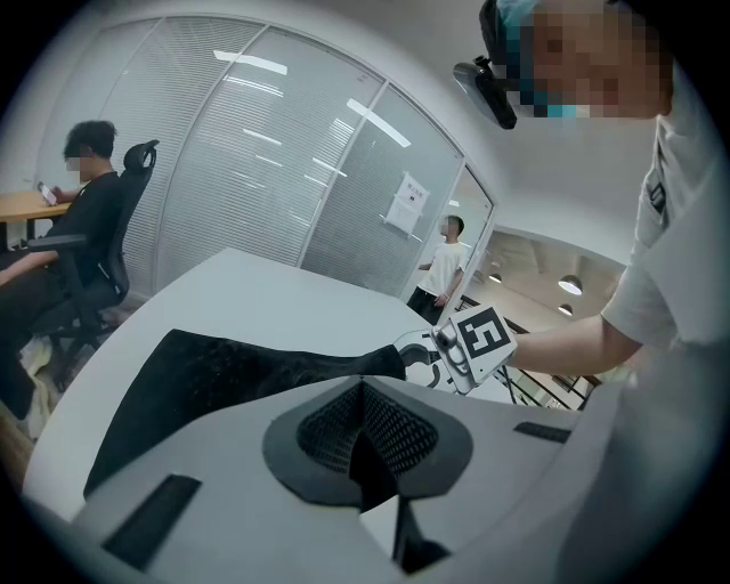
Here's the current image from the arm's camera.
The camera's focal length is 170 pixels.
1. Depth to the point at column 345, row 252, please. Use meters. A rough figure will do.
1.36 m
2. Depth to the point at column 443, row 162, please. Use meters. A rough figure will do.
1.36 m
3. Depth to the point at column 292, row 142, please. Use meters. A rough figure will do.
0.88 m
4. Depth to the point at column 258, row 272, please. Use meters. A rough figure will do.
0.54 m
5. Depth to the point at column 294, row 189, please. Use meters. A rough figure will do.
1.03 m
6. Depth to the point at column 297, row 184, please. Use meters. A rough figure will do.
1.02 m
